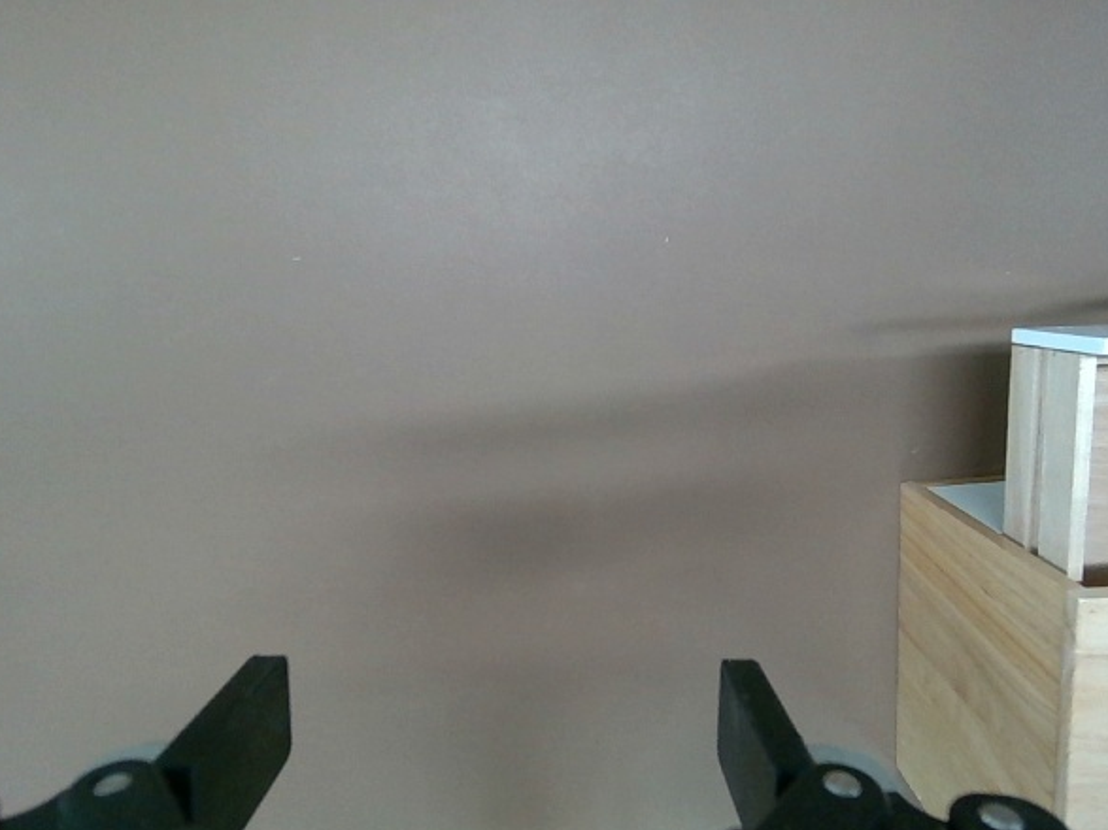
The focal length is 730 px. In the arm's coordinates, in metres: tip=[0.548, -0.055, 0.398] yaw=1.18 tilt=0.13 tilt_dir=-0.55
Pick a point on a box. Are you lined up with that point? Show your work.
Box: pixel (1024, 700)
Spot straight below the gripper: (550, 368)
Error right in the image: about 0.280 m
Error up in the image: about -0.177 m
Image right, in the arm's axes = (cos(yaw), sin(yaw)) = (cos(1.18), sin(1.18)) = (0.381, 0.925)
Image up, in the arm's axes = (-sin(yaw), cos(yaw)) = (-0.925, 0.381)
Move = error right * image right + error up * image up = 0.280 * (0.381, 0.925) + (-0.177) * (-0.925, 0.381) = (0.270, 0.192) m
Goal = tip + move = (0.548, -0.055) + (0.270, 0.192) = (0.818, 0.137) m
Distance to move = sqrt(0.270^2 + 0.192^2) = 0.331 m
Lined up (within 0.02 m)? 0.331 >= 0.02, so no
